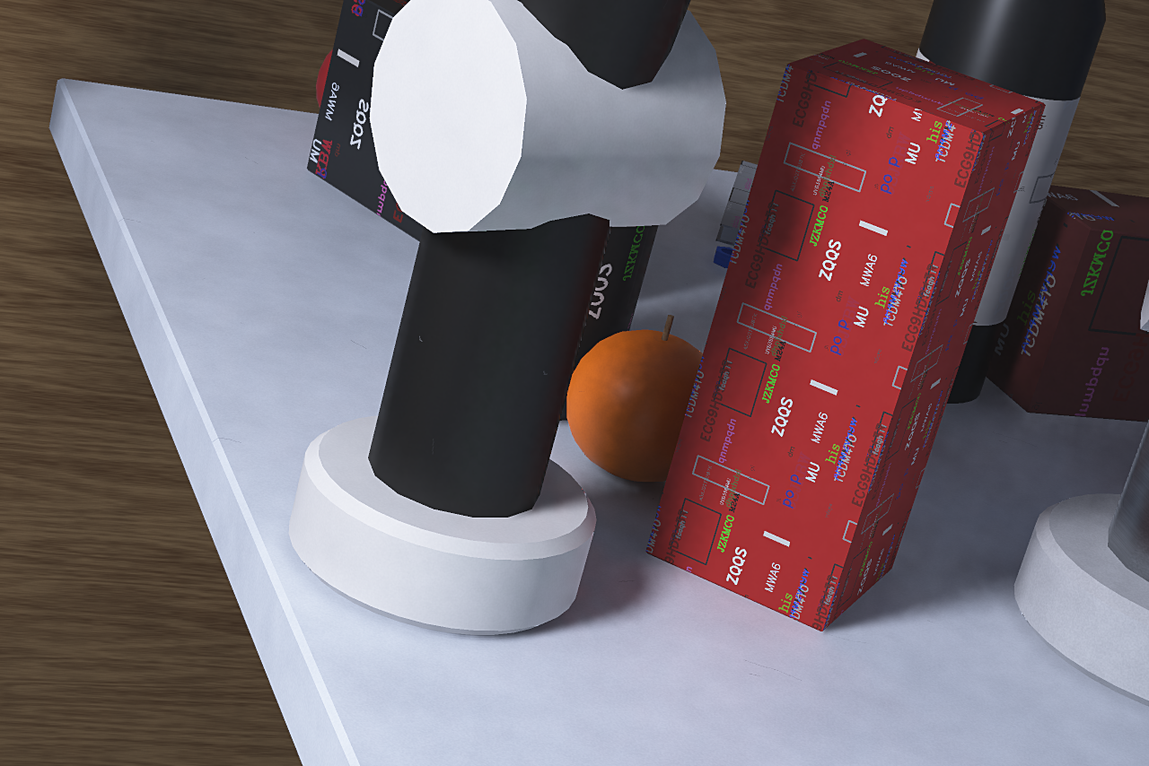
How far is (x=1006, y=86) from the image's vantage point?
1089 millimetres

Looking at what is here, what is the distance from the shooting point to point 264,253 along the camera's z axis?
1.109m

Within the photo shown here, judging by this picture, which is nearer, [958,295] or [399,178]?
[399,178]

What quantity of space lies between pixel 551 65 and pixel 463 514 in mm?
160

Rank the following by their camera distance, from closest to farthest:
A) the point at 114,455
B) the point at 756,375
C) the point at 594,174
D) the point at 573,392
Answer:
the point at 594,174, the point at 756,375, the point at 573,392, the point at 114,455

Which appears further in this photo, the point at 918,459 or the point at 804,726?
the point at 918,459

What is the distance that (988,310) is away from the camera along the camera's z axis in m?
1.136

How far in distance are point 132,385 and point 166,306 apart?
28.10 inches

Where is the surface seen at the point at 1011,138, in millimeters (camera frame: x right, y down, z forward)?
(152, -85, 862)

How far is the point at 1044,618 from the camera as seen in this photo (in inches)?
36.54

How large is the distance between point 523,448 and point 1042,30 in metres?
0.381

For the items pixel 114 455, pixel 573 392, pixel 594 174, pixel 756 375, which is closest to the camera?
pixel 594 174

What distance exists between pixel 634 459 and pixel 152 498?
87.7cm

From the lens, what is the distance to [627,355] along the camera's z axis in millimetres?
953

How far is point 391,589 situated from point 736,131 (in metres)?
1.020

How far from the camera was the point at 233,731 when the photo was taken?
187.4 centimetres

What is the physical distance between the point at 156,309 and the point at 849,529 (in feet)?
1.038

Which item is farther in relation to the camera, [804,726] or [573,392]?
[573,392]

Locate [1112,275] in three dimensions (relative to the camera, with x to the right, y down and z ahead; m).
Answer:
(0.249, -0.050, 1.147)

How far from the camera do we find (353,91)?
3.935ft

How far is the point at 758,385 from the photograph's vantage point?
34.73 inches

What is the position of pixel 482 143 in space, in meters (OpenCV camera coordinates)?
(-0.028, -0.074, 0.764)

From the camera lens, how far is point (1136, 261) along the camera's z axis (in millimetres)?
1149
